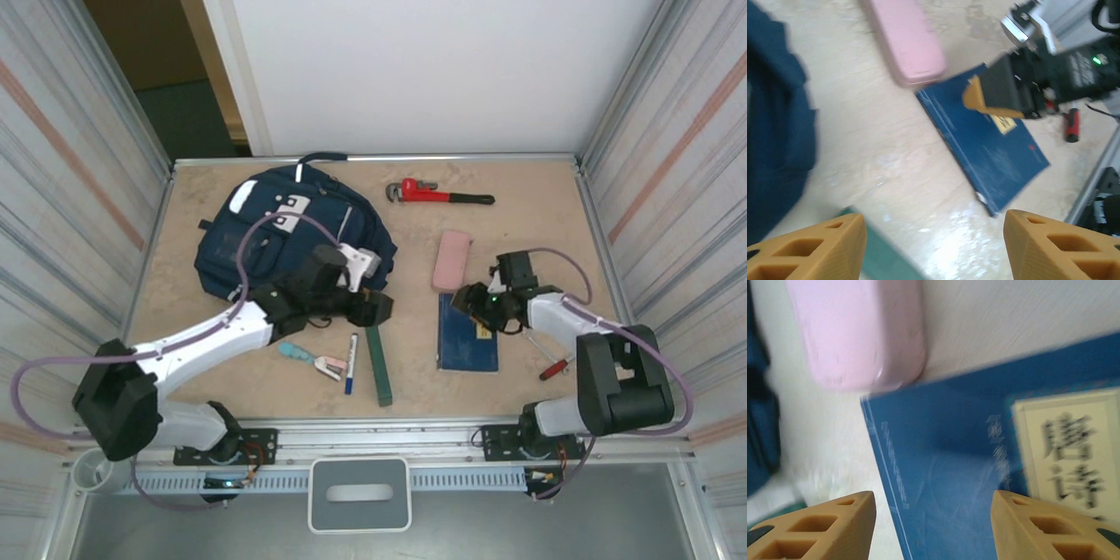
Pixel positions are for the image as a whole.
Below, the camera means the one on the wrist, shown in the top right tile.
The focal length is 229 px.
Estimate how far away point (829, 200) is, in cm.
21.6
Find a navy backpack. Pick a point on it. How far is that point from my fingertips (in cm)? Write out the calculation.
Where the fingertips would meet: pixel (936, 225), depth ~ 9.3 cm
Navy backpack: pixel (776, 133), depth ~ 16.8 cm
Forward = object depth - fingertip depth = 16.8 - 9.3 = 7.5 cm
Right of the fingertips ~ -11.7 cm
Down from the fingertips ~ -3.9 cm
Straight-line distance = sqrt(forward**2 + right**2 + down**2) = sqrt(7.5**2 + (-11.7)**2 + (-3.9)**2) = 14.4 cm
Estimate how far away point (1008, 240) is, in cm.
8.9
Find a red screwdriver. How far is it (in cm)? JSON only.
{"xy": [1071, 126], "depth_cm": 40.3}
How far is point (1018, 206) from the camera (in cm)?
31.0
